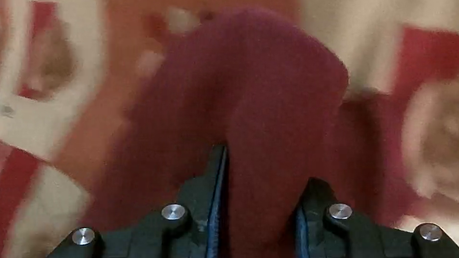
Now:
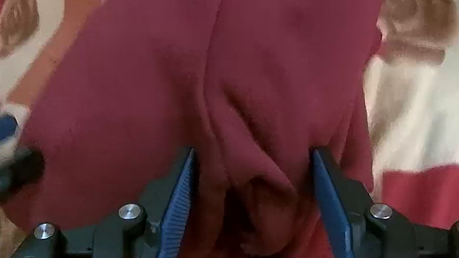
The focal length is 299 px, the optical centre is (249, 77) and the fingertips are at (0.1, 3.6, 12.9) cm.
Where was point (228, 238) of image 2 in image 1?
out of view
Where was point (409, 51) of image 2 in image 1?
[445, 206]
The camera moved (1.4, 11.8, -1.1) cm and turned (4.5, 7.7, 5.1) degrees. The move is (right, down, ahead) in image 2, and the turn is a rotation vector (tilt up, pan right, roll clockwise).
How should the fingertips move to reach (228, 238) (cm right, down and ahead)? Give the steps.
Match in image 1: out of view, so can't triangulate
Depth ≈ 11.0 cm
Right of the camera ≈ -0.8 cm
Down from the camera ≈ 6.6 cm
From the fingertips = (right, down, depth) - fingertips = (-0.8, 6.6, 11.0) - (0.1, 3.6, 12.9) = (-0.9, 3.0, -1.9) cm
Between the fingers? no
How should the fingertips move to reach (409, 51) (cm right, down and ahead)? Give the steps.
Match in image 1: (445, 206)
Lens distortion: too large to triangulate
Depth ≈ 19.7 cm
Right of the camera ≈ 11.9 cm
Down from the camera ≈ -1.9 cm
From the fingertips = (right, down, depth) - fingertips = (11.9, -1.9, 19.7) - (0.1, 3.6, 12.9) = (11.8, -5.5, 6.8) cm
Between the fingers? no
